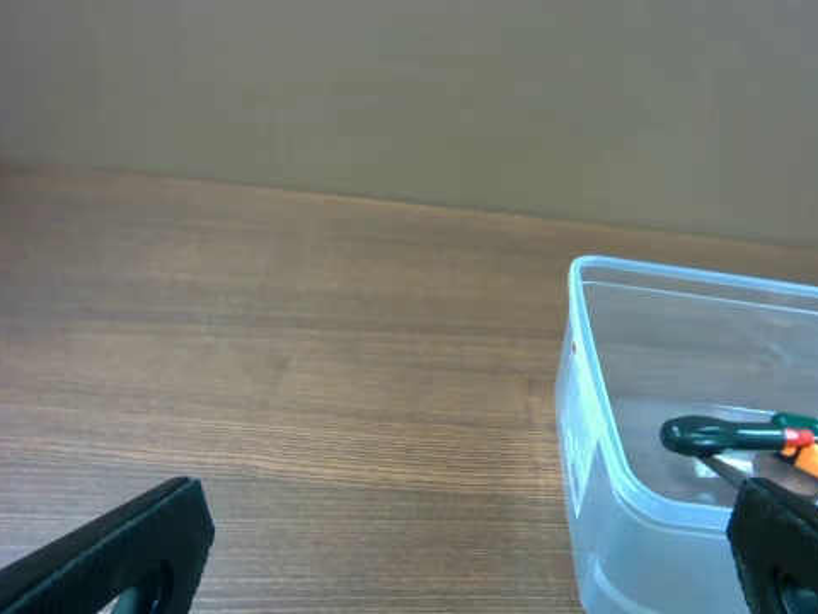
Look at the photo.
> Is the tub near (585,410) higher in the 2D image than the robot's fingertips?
yes
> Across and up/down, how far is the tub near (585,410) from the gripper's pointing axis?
5.0 cm to the right / 7.9 cm down
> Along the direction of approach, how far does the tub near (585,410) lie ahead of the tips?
13.4 cm
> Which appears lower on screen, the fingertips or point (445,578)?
point (445,578)
